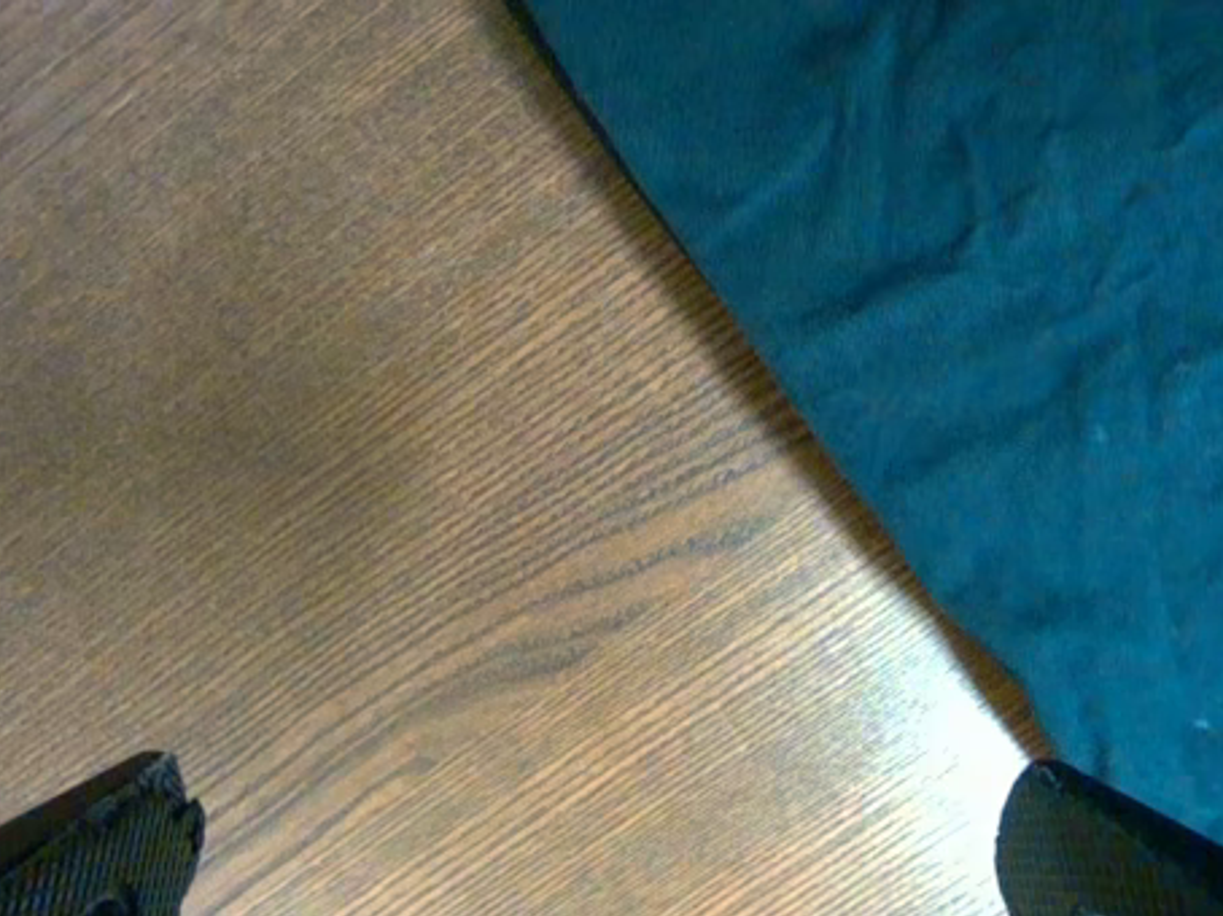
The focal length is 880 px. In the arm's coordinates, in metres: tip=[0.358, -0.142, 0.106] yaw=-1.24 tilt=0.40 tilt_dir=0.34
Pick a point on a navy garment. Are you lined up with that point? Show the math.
Navy garment: pixel (1068, 224)
Going straight down, the gripper lands at: (599, 611)
Gap right in the image ≈ 0.100 m
Gap up in the image ≈ 0.087 m
Image right, in the arm's axes = (cos(yaw), sin(yaw)) = (cos(-1.24), sin(-1.24)) = (0.325, -0.946)
Image up, in the arm's axes = (-sin(yaw), cos(yaw)) = (0.946, 0.325)
Move = gap right · image right + gap up · image up = 0.100 · (0.325, -0.946) + 0.087 · (0.946, 0.325) = (0.115, -0.066) m
New position = tip + move = (0.358, -0.142) + (0.115, -0.066) = (0.473, -0.208) m
Distance to move = √(0.115² + (-0.066)²) = 0.133 m
Lined up (within 0.02 m)? 0.133 ≥ 0.02, so no
